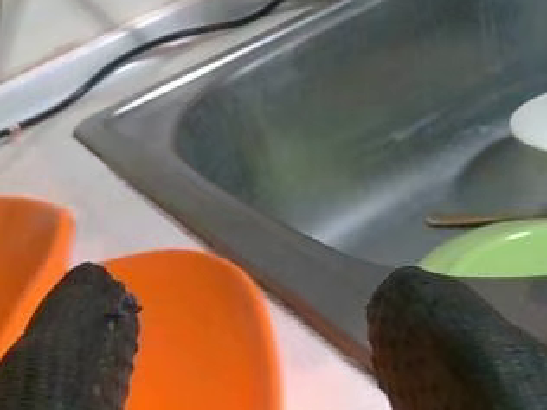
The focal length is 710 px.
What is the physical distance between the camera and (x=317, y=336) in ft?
0.81

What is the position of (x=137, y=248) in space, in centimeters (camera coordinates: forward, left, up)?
(34.0, 6.7, -2.2)

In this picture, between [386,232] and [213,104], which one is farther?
[386,232]

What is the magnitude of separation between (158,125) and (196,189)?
0.11 meters

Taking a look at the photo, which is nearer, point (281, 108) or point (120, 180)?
point (120, 180)

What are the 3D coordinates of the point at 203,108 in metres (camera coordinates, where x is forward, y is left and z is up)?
(0.501, 0.051, 0.068)

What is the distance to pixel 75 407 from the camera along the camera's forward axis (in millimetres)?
66

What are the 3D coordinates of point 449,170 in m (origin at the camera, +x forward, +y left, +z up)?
(0.637, -0.152, 0.029)

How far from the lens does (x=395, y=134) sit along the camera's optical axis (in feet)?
2.04

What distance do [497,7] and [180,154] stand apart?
0.34m

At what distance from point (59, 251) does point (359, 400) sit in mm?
107

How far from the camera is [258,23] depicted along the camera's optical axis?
23.80 inches

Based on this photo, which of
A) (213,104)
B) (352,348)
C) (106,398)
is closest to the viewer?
(106,398)

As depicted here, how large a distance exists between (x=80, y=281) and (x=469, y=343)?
5.0 centimetres

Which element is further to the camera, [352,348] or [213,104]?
[213,104]

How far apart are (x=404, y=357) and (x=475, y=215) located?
0.54m

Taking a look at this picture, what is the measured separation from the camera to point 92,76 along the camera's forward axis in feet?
1.86

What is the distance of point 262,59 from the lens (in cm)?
53.8

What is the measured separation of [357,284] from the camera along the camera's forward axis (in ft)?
0.88

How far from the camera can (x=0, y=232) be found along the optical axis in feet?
0.91

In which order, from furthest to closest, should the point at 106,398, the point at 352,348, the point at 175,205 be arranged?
1. the point at 175,205
2. the point at 352,348
3. the point at 106,398

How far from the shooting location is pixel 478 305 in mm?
87

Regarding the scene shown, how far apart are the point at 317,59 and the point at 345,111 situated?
0.05m
